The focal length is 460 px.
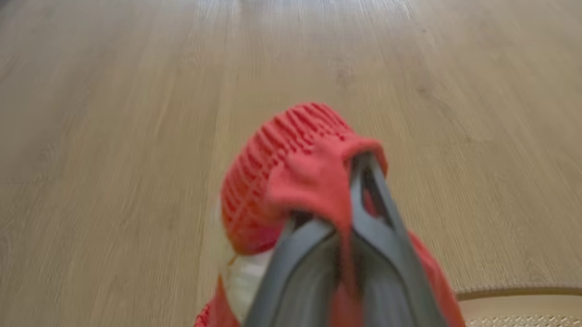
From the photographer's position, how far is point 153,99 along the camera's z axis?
980 mm

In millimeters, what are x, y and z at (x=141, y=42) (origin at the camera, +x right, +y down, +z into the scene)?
(-362, -295, 1127)

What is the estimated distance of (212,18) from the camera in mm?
1184

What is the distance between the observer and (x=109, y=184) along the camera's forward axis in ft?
2.74

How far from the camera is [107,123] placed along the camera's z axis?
942 mm

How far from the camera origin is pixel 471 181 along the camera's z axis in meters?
0.75

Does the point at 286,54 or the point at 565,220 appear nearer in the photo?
the point at 565,220

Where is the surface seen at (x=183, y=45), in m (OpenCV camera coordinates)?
(-0.258, -0.285, 1.108)

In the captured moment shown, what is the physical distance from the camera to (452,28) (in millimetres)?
1071

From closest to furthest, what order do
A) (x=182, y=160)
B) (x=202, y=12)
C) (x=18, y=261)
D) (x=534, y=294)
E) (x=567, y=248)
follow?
(x=534, y=294), (x=567, y=248), (x=18, y=261), (x=182, y=160), (x=202, y=12)

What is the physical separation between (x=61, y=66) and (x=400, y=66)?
30.33 inches

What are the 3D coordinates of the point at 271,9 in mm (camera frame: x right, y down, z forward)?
(-56, -412, 1189)

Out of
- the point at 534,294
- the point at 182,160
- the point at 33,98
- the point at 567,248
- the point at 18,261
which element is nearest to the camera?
the point at 534,294

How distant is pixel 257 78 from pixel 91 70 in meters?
0.38

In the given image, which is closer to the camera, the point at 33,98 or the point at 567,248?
the point at 567,248

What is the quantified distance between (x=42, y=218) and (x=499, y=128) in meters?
0.81

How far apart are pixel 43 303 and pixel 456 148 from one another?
68.3cm

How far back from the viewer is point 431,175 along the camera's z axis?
768mm

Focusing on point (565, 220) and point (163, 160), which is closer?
point (565, 220)

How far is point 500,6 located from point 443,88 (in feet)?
1.34

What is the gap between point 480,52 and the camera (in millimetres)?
992

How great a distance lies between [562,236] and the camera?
0.66 m

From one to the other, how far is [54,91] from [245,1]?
1.695ft
